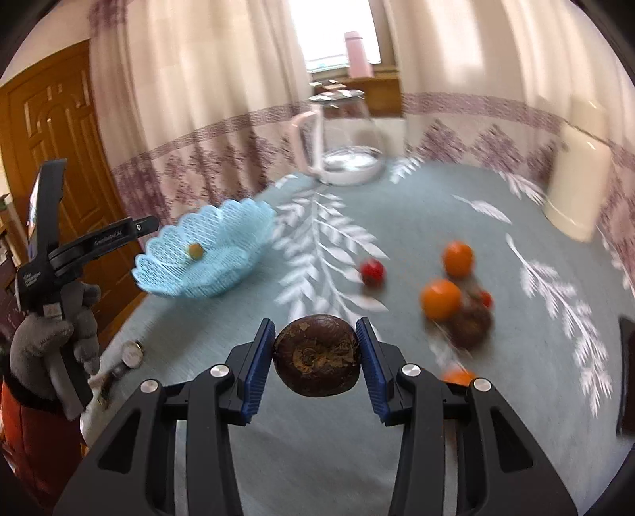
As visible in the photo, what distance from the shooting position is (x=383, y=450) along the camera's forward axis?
135mm

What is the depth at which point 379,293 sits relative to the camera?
0.258m

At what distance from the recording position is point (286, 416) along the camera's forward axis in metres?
0.170

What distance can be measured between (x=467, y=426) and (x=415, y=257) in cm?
25.2

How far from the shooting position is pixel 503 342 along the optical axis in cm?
17.4

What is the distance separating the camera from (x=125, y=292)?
1.457 metres

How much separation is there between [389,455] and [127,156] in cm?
163.6

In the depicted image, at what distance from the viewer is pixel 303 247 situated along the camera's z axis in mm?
345

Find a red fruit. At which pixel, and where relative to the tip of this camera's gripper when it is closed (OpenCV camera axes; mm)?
[373, 272], offset (61, -25, 127)

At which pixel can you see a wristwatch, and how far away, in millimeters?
(131,353), 220 millimeters

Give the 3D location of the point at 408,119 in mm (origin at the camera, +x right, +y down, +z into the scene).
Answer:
(227, -346, 493)

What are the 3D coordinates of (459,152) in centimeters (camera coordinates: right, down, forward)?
(37.2, -28.2, 50.6)

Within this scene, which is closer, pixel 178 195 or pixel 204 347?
pixel 204 347

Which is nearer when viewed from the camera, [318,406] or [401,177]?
[318,406]

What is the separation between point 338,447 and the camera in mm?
144

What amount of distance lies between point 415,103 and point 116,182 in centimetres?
161.7

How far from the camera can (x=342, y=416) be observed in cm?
16.4

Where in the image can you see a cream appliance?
(576, 191)

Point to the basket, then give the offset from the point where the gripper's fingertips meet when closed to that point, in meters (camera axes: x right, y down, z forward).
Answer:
(206, 254), offset (-0.175, -0.048, 0.237)

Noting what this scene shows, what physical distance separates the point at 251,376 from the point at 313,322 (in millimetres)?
42

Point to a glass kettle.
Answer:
(349, 143)

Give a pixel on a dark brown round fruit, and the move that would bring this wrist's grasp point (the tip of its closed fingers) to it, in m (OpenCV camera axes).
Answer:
[318, 353], offset (0.000, 0.004, -0.026)

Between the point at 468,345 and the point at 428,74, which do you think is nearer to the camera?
the point at 468,345
